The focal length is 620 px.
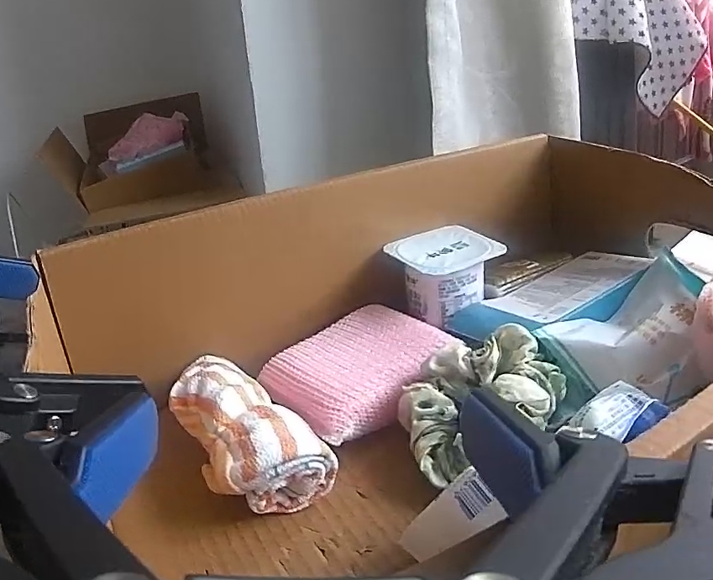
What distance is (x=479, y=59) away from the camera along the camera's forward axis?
84.3cm

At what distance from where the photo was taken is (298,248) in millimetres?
386

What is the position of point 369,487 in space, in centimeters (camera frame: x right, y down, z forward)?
(0.8, 10.3, 31.3)

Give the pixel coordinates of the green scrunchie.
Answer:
(518, 386)

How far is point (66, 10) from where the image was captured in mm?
917

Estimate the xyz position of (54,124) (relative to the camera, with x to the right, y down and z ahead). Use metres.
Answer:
(-0.544, -0.297, 1.005)

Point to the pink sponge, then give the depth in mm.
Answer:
(358,372), 353 mm

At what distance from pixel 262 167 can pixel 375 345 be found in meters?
0.59

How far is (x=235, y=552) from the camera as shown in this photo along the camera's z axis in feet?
0.92

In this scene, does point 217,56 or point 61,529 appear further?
point 217,56

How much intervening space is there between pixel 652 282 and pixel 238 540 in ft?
0.90

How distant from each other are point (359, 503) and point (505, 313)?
147 millimetres

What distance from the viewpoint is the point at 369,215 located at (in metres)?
0.41

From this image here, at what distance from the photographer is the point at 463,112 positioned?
0.86 m

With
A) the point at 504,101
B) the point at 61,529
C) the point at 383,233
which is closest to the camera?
the point at 61,529

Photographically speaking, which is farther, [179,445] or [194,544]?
[179,445]

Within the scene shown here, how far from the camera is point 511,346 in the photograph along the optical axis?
1.078 ft

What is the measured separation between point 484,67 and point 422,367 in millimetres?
645

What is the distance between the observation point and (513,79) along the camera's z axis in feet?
2.85
